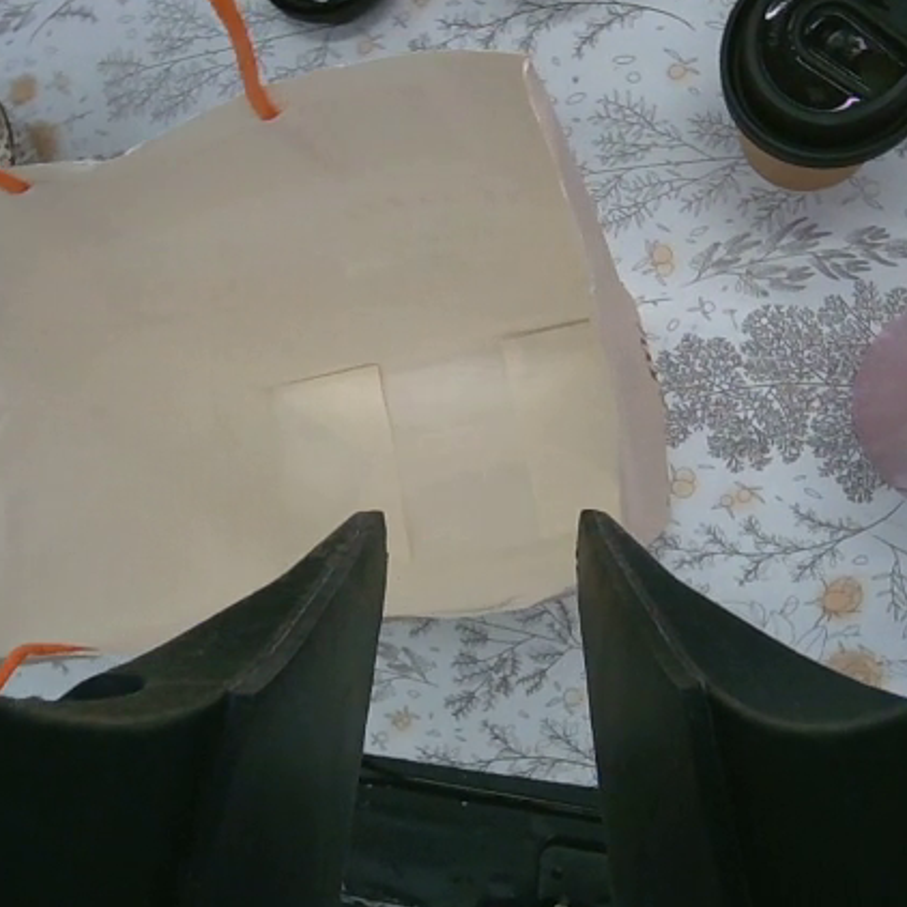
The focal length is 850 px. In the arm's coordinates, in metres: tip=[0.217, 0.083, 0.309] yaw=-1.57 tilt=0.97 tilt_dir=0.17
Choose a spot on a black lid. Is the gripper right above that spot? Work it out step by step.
Black lid: pixel (837, 50)
Going straight down, the gripper lands at: (624, 502)
Error right in the image ≈ 0.093 m
Error up in the image ≈ 0.177 m
Image right, in the arm's axes = (cos(yaw), sin(yaw)) = (cos(-1.57), sin(-1.57)) = (0.001, -1.000)
Image up, in the arm's axes = (-sin(yaw), cos(yaw)) = (1.000, 0.001)
Move = error right * image right + error up * image up = 0.093 * (0.001, -1.000) + 0.177 * (1.000, 0.001) = (0.177, -0.093) m
Goal = tip + move = (0.217, 0.083) + (0.177, -0.093) = (0.394, -0.010) m
Length of the move = sqrt(0.177^2 + (-0.093)^2) = 0.200 m
Lined up (within 0.02 m)? 0.200 >= 0.02, so no
